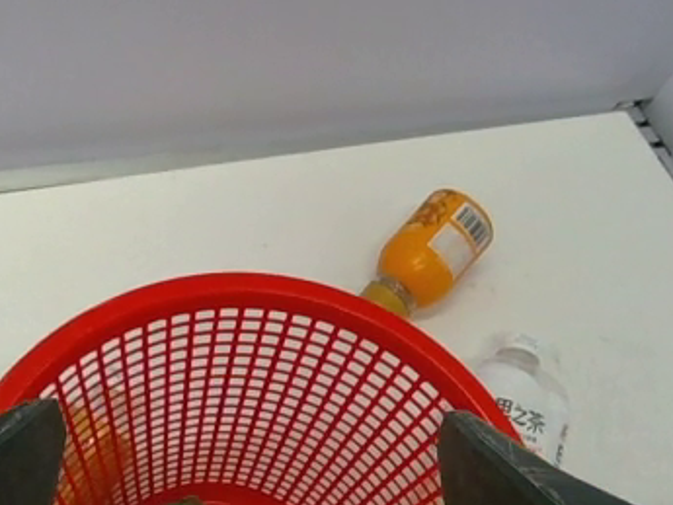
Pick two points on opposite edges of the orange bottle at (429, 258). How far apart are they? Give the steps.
Real span ≈ 5.7 cm
Opposite edges: (398, 232), (455, 280)
Apparent span = sqrt((455 - 398)^2 + (280 - 232)^2) = 75 px
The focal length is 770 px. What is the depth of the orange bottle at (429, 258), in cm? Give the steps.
Distance = focal length * real span / apparent span = 770 * 5.7 / 75 = 58.5 cm
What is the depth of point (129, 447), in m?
0.424
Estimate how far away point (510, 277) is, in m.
0.664
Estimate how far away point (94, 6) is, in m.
0.524
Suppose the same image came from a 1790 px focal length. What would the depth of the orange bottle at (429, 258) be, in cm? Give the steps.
Distance = focal length * real span / apparent span = 1790 * 5.7 / 75 = 136.0 cm
